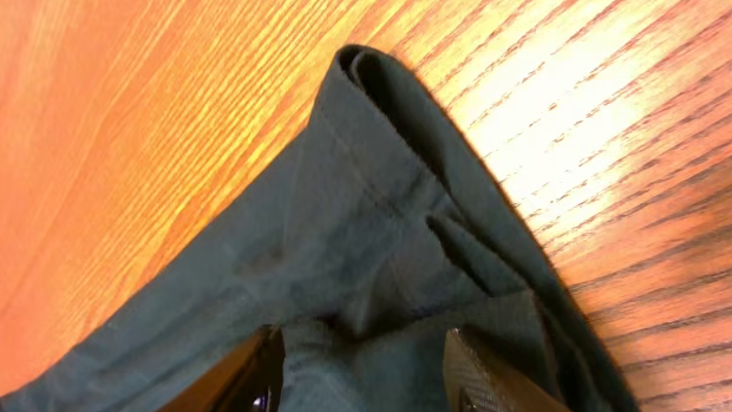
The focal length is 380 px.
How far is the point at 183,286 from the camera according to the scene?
0.217 m

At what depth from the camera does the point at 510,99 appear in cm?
12.4

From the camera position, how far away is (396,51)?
5.69 inches

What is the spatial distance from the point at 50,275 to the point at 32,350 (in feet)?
0.339

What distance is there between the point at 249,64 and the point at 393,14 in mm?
80

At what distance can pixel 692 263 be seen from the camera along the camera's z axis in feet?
0.336

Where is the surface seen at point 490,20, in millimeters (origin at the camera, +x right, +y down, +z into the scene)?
(41, -61, 125)

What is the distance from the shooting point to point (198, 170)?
0.214m

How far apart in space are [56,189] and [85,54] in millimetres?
123

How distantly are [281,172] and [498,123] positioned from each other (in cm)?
9.6

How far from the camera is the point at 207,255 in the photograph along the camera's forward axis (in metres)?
0.204

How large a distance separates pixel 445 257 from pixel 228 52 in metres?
0.153

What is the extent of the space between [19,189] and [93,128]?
0.570 ft

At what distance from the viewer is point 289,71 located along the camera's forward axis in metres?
0.174

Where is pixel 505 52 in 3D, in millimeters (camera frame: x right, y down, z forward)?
(45, -50, 123)

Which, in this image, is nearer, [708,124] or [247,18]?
[708,124]

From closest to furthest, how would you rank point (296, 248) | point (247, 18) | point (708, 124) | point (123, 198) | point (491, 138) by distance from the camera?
point (708, 124) < point (491, 138) < point (296, 248) < point (247, 18) < point (123, 198)

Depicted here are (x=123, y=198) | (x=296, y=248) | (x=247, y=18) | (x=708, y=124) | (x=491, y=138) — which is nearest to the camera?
(x=708, y=124)

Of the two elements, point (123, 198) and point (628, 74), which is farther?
point (123, 198)

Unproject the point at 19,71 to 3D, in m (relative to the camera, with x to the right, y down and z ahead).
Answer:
(-0.321, -0.125, 0.349)

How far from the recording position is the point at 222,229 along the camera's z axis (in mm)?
197

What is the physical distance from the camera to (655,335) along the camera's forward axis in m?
0.108
